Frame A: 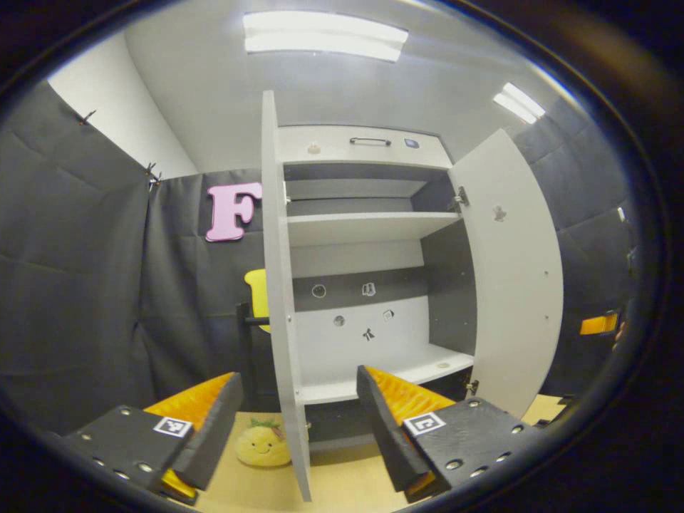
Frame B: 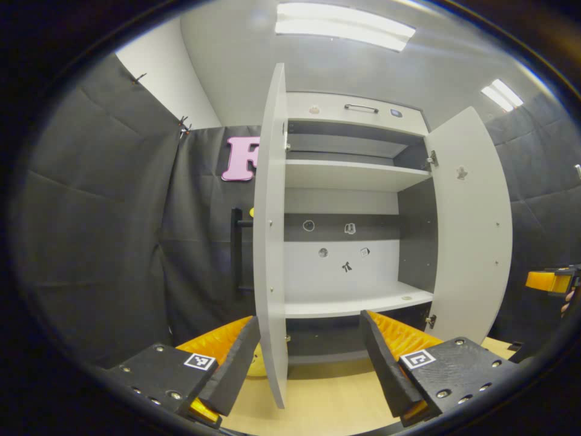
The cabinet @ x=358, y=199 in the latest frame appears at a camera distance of 74.6 cm.
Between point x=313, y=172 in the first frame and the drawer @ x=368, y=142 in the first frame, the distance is 18.0 cm.
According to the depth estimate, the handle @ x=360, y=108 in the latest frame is 51.3 cm from the camera.
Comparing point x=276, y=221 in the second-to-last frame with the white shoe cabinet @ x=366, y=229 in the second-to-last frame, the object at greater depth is the white shoe cabinet @ x=366, y=229 in the second-to-last frame.
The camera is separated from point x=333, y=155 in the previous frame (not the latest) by 50.9 cm.
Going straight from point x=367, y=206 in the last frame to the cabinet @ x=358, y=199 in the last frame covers 4.9 cm.
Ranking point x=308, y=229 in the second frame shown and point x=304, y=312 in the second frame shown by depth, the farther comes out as point x=308, y=229 in the second frame shown.
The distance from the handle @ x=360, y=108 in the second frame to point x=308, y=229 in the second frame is 53.2 cm.
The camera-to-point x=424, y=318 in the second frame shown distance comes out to 48.0 cm.
